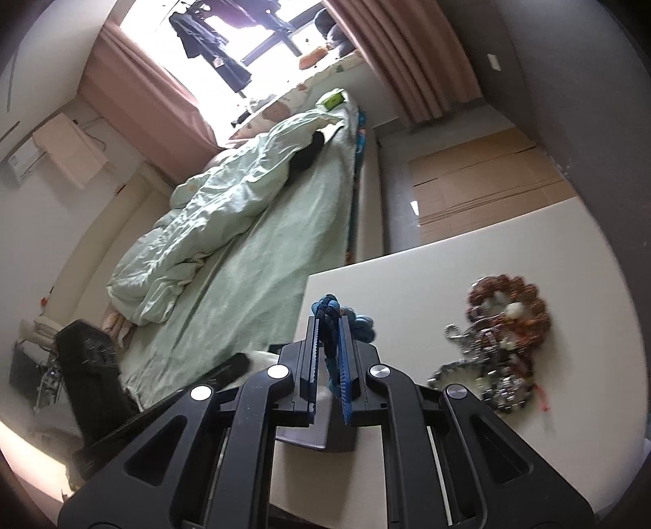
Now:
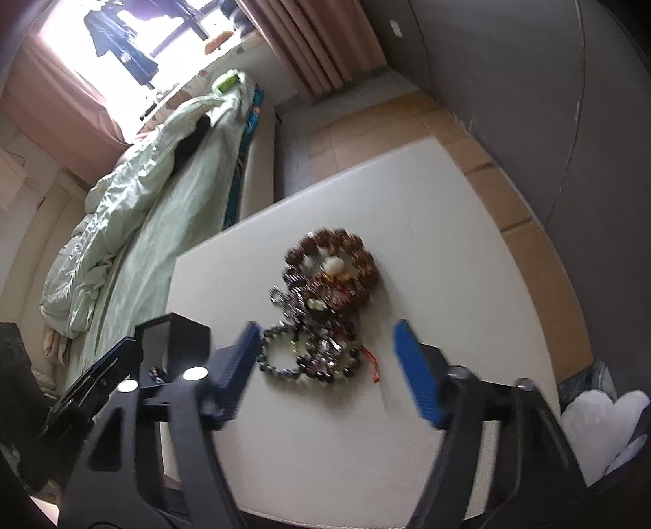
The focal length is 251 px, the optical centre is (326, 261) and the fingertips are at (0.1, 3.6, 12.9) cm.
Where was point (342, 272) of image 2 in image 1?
[522, 317]
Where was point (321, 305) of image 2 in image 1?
[509, 346]
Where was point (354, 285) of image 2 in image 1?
[535, 328]
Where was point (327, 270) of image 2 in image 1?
[510, 314]
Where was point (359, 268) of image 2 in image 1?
[538, 314]
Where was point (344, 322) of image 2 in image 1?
[526, 361]
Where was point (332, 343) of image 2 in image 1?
[513, 380]
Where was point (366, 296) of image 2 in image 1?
[541, 339]
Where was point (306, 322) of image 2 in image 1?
[492, 360]
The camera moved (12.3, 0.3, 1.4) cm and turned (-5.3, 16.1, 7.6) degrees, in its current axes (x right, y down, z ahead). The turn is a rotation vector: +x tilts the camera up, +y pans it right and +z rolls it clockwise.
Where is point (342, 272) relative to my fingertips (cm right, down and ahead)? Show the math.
Match in image 1: (522, 317)
Lens distortion: too large to triangulate
Depth: about 22.3 cm
Right of the camera = (x - centre x) * depth / focal length = (342 - 326) * 22.3 / 251 = 1.4 cm
Down from the camera = (y - centre y) * depth / focal length = (272 - 261) * 22.3 / 251 = 1.0 cm
Offset = (right, down, depth) - fingertips = (1.4, 1.0, 22.3) - (0.1, 3.6, 12.9) = (1.3, -2.6, 9.4) cm
Between the fingers? no
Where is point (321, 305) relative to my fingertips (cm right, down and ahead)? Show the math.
Match in image 1: (509, 346)
Lens distortion: too large to triangulate
Depth: about 20.2 cm
Right of the camera = (x - centre x) * depth / focal length = (321 - 326) * 20.2 / 251 = -0.4 cm
Down from the camera = (y - centre y) * depth / focal length = (305 - 261) * 20.2 / 251 = 3.5 cm
Offset = (right, down, depth) - fingertips = (-0.4, 3.5, 20.2) - (0.1, 3.6, 12.9) = (-0.5, -0.1, 7.3) cm
Between the fingers? no
